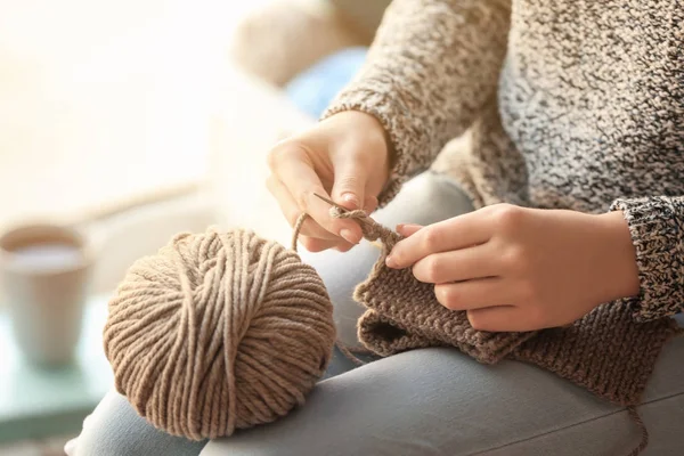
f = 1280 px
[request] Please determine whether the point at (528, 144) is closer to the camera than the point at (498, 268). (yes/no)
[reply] no
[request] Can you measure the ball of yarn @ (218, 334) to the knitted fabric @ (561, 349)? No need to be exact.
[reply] 199 millimeters
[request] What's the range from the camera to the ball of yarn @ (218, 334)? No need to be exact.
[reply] 666 millimeters
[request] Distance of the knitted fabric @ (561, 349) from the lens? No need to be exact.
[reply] 727 millimeters
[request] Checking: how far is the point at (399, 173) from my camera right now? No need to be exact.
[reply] 821 millimeters
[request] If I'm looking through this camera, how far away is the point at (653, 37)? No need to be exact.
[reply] 754 millimeters
